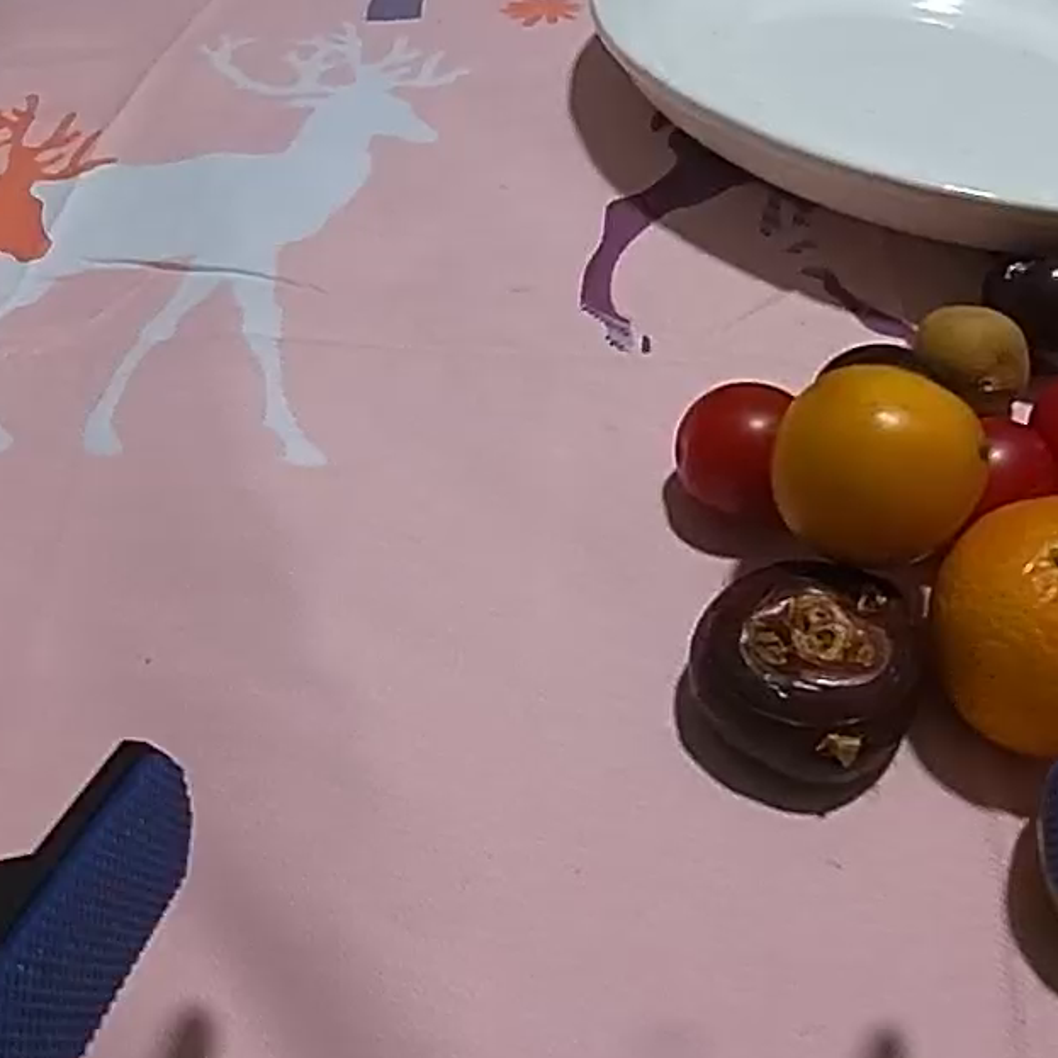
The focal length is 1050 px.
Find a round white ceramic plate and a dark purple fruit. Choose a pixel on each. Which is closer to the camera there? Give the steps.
Round white ceramic plate: at (945, 77), depth ~ 35.2 cm
Dark purple fruit: at (812, 659), depth ~ 17.2 cm
Depths: 17.2 < 35.2
Answer: dark purple fruit
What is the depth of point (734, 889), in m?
0.164
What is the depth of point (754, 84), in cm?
34.2
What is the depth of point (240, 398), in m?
0.242
